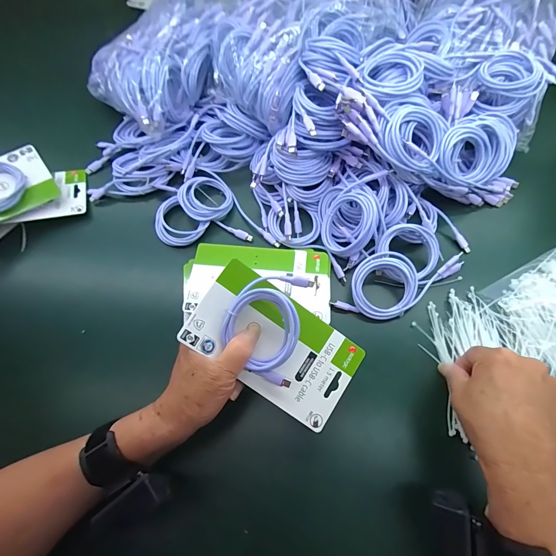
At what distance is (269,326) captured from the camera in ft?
1.14

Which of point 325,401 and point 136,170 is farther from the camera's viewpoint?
point 136,170

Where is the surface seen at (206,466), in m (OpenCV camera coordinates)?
(-0.081, 0.215, 0.368)

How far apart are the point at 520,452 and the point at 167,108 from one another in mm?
568

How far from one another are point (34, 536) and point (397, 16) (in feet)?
2.79

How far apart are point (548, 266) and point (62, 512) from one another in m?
0.61

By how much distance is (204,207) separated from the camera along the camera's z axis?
489mm

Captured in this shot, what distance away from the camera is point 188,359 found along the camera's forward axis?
0.31 m

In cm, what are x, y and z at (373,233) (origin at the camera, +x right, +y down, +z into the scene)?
(12.7, -5.9, 42.8)

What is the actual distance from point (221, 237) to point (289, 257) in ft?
0.38

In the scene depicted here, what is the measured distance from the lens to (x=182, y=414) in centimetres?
30.2

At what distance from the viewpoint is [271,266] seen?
0.43 m

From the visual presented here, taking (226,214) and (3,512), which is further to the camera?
(226,214)

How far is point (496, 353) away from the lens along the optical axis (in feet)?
0.96

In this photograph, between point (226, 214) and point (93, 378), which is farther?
point (93, 378)

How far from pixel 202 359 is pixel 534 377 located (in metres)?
0.30

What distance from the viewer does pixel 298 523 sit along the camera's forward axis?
345 mm

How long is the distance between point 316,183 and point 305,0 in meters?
0.27

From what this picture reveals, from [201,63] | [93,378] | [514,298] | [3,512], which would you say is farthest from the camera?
[93,378]

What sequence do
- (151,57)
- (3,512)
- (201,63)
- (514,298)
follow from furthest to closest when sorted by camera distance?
(201,63), (151,57), (514,298), (3,512)

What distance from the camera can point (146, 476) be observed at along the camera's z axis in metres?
0.29

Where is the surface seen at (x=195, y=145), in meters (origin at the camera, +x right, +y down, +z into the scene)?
(-0.128, -0.207, 0.512)

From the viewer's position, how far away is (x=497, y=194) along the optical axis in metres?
0.47
